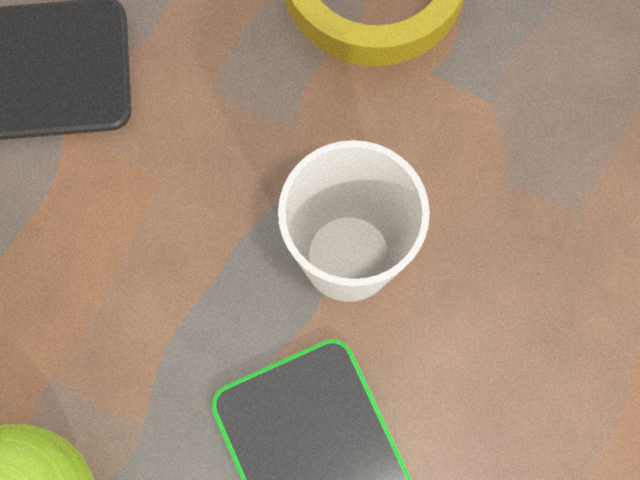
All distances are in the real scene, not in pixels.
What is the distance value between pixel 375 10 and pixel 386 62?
1.30 inches

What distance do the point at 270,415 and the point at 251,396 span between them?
0.013 metres

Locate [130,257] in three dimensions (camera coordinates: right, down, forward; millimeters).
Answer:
(-98, 9, 575)

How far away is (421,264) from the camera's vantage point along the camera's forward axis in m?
0.574

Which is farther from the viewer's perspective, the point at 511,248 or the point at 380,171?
the point at 511,248

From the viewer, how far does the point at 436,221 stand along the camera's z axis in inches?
22.83

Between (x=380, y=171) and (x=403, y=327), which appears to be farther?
(x=403, y=327)

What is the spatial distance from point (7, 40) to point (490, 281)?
0.288 metres

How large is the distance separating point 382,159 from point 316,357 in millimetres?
112

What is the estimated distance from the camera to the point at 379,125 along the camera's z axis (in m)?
0.593

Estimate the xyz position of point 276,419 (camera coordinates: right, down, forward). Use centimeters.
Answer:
(-2.1, 8.8, 54.6)

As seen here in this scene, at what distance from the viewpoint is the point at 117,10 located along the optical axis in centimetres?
60.1

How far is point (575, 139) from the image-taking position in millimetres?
591

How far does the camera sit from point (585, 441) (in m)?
0.552

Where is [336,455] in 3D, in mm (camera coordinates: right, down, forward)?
(8, 105, 542)

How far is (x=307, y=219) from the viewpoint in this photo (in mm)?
546

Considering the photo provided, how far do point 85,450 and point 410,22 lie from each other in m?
0.275

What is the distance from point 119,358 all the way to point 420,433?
15.6cm

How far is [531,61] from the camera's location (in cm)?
60.2

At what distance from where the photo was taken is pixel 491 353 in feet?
1.846

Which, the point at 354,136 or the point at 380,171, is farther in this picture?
the point at 354,136
